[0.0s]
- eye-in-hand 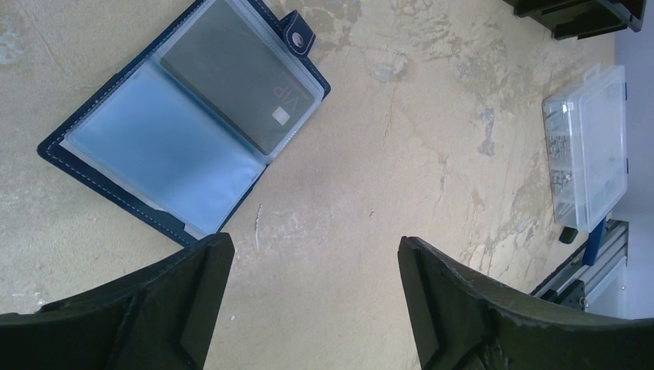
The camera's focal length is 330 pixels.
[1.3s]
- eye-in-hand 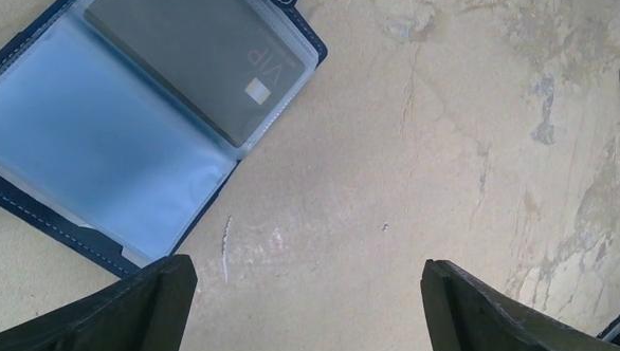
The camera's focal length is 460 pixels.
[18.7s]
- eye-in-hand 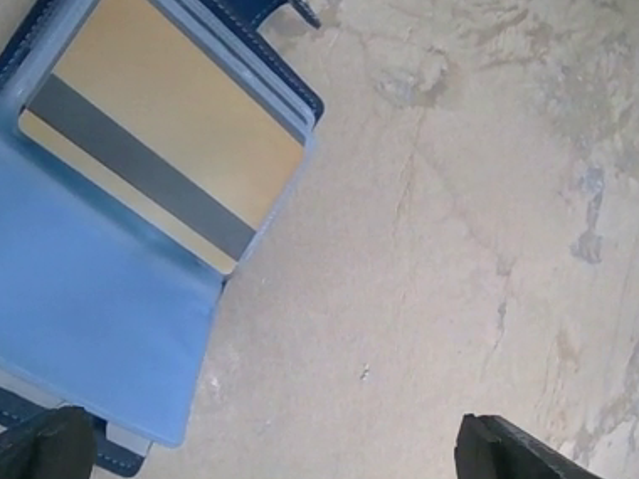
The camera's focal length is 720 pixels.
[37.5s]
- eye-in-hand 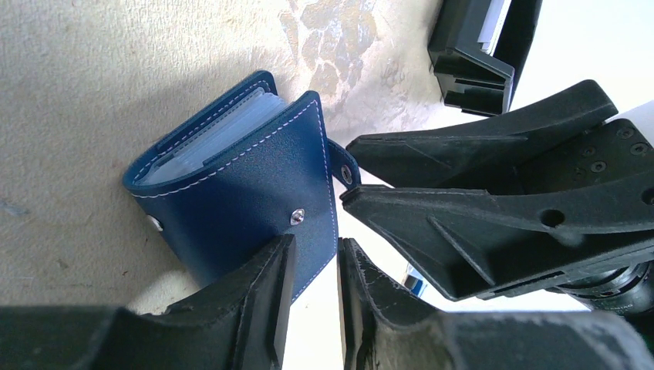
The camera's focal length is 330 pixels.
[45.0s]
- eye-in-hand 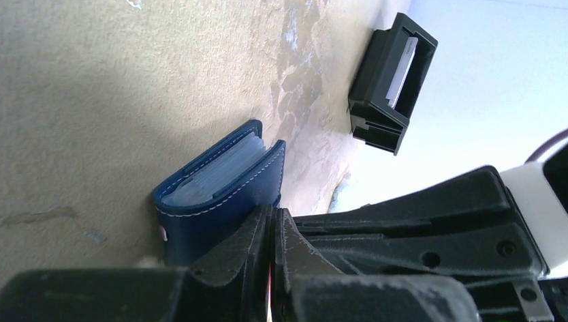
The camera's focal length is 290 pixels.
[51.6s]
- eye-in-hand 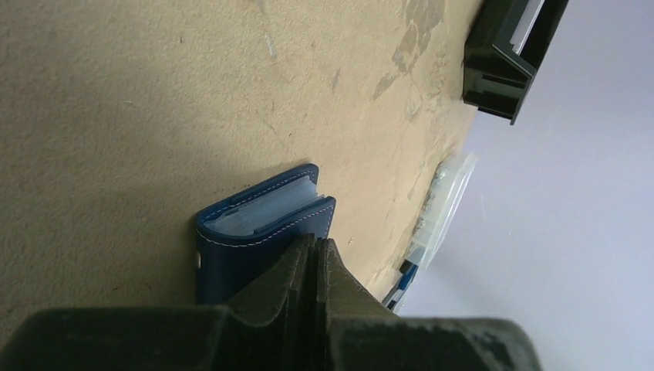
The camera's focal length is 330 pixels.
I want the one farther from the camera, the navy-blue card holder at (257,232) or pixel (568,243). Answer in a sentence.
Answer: Between the navy-blue card holder at (257,232) and pixel (568,243), the object deeper in the scene is pixel (568,243).
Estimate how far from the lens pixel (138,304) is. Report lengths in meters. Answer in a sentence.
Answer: The distance from the camera to pixel (138,304) comes out to 0.112 m.
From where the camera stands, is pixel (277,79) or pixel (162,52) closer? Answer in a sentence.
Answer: Between pixel (277,79) and pixel (162,52), the one closer to the camera is pixel (162,52).
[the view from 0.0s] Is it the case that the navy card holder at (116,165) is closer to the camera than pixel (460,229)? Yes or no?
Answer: yes
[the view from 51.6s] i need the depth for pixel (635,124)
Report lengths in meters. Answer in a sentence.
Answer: The distance from the camera to pixel (635,124) is 0.613 m.
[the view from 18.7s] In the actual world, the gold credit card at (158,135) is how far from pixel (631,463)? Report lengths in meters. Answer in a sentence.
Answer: The direct distance between the gold credit card at (158,135) and pixel (631,463) works out to 0.411 m.
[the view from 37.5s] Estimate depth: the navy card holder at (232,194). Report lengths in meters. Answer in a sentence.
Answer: In camera coordinates, the navy card holder at (232,194) has a depth of 0.113 m.
